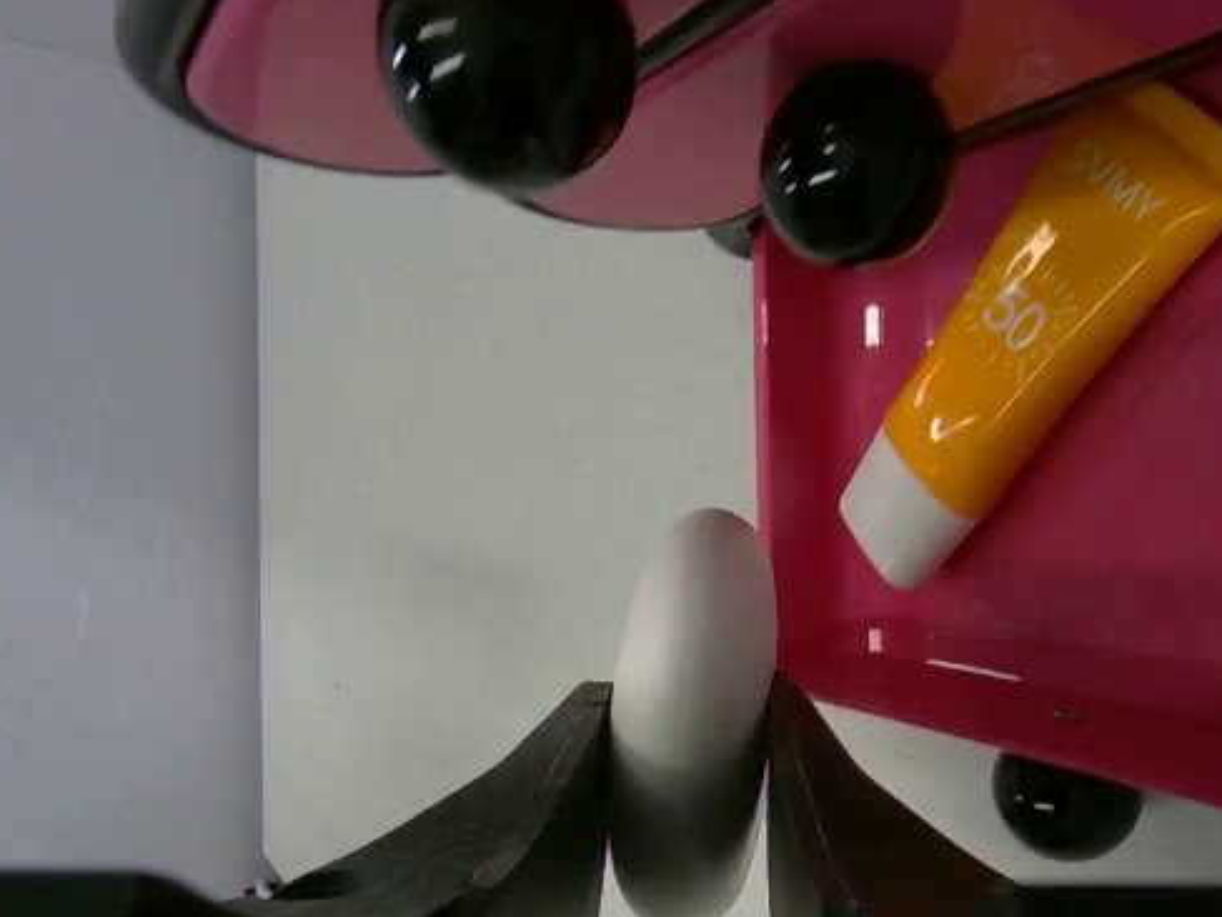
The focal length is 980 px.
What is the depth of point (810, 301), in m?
0.254
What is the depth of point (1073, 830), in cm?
19.5
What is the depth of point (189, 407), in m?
0.880
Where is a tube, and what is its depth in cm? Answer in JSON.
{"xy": [1143, 179], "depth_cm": 18.2}
